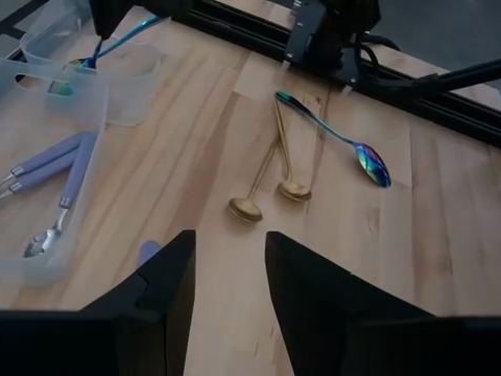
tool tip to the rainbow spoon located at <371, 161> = 40.1cm.
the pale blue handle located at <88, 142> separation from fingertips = 30.6cm.
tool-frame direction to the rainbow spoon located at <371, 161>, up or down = Down.
